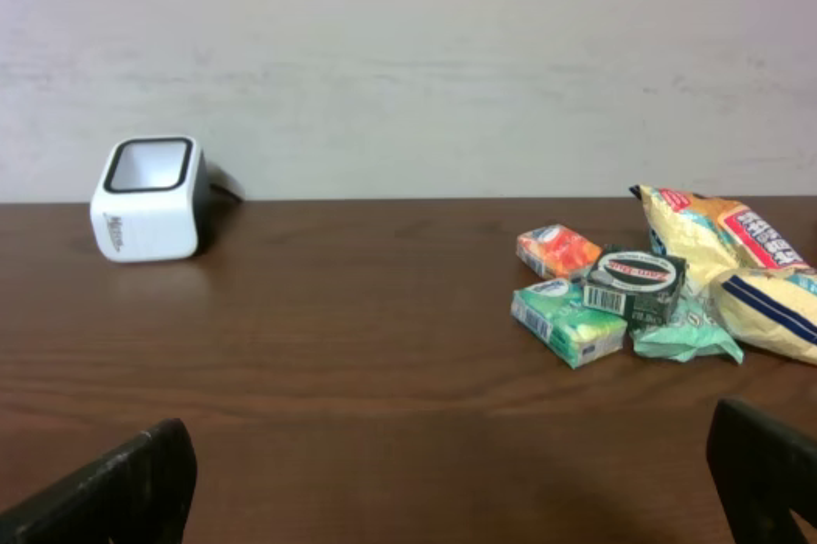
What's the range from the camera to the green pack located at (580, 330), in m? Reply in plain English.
The distance from the camera to the green pack located at (580, 330) is 0.357 m.
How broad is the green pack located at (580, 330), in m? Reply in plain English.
From the image, the width of the green pack located at (580, 330) is estimated at 0.041 m.
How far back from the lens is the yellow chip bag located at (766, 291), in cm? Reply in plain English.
In this image, the depth of the yellow chip bag located at (766, 291) is roughly 34.0 cm.
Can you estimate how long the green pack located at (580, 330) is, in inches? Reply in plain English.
The span of the green pack located at (580, 330) along its longest direction is 3.0 in.
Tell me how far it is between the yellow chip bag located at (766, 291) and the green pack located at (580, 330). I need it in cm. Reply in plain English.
Taking depth into account, the yellow chip bag located at (766, 291) and the green pack located at (580, 330) are 12.7 cm apart.
